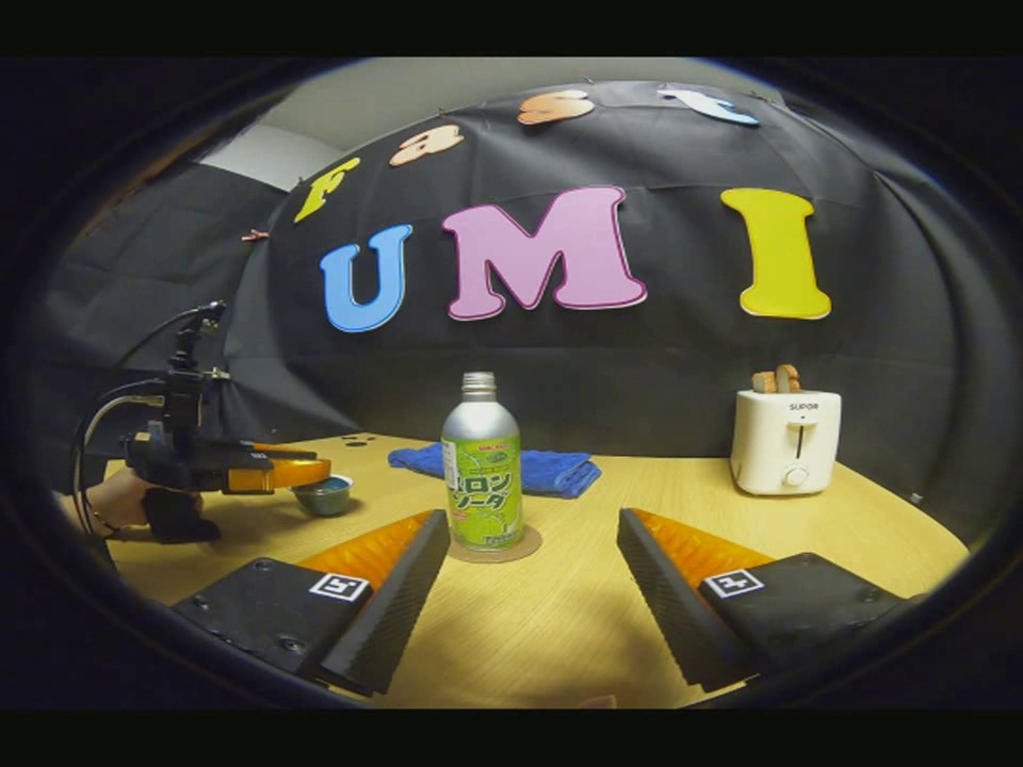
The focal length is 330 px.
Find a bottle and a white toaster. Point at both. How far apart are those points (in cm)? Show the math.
Bottle: at (482, 469), depth ≈ 23.4 cm
White toaster: at (789, 440), depth ≈ 26.9 cm
Gap in the image plane ≈ 33.1 cm
Depth gap = 26.9 − 23.4 = 3.5 cm
Straight-line distance = √(gap in the image plane² + depth gap²) = √(33.1² + 3.5²) = 33.3 cm
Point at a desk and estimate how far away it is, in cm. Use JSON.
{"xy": [549, 630], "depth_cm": 14.5}
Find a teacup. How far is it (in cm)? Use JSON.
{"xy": [323, 495], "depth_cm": 27.0}
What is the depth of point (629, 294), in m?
0.45
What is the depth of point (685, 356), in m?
0.45
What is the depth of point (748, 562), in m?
0.08
